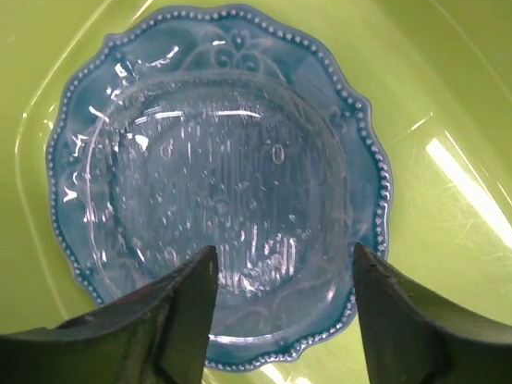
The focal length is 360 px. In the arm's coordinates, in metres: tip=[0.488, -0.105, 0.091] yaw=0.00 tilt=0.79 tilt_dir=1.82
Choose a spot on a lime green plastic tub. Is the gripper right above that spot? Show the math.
Lime green plastic tub: pixel (473, 68)
Going straight down, the gripper lands at: (311, 229)
Gap right in the image ≈ 0.075 m
Gap up in the image ≈ 0.078 m
Image right, in the arm's axes = (cos(yaw), sin(yaw)) = (cos(0.00), sin(0.00)) = (1.000, 0.000)
Image up, in the arm's axes = (-sin(yaw), cos(yaw)) = (0.000, 1.000)
Move = gap right · image right + gap up · image up = 0.075 · (1.000, 0.000) + 0.078 · (0.000, 1.000) = (0.075, 0.078) m
Target = tip + move = (0.488, -0.105) + (0.075, 0.078) = (0.563, -0.027) m
Distance to move = √(0.075² + 0.078²) = 0.108 m
Lined up (within 0.02 m)? 0.108 ≥ 0.02, so no
